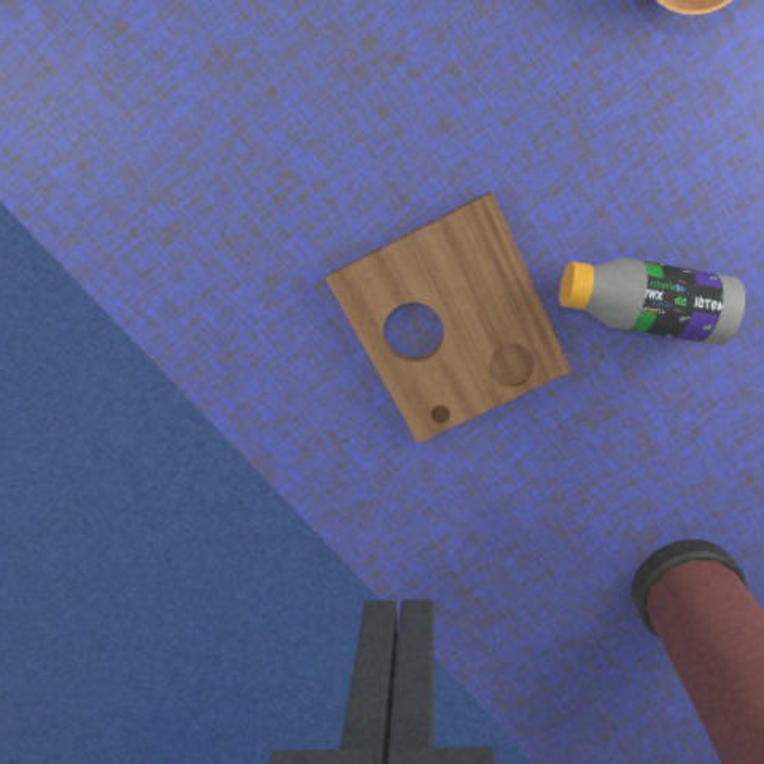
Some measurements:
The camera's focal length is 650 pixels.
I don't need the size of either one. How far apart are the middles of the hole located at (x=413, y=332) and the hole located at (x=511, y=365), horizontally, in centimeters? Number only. 7
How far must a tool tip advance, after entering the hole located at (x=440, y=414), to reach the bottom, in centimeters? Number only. 1
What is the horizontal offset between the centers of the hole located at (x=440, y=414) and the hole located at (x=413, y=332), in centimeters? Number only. 6
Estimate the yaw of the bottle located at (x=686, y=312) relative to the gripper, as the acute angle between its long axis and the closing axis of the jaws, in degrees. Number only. 11
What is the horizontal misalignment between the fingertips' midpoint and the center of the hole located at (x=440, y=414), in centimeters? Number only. 6
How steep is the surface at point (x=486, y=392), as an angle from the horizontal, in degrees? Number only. 0
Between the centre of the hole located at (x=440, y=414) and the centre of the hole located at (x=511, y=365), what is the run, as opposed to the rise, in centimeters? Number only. 6
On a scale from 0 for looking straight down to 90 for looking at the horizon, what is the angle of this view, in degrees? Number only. 20
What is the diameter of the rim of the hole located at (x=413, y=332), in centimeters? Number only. 4
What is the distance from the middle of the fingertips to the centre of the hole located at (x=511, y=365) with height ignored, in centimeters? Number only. 8
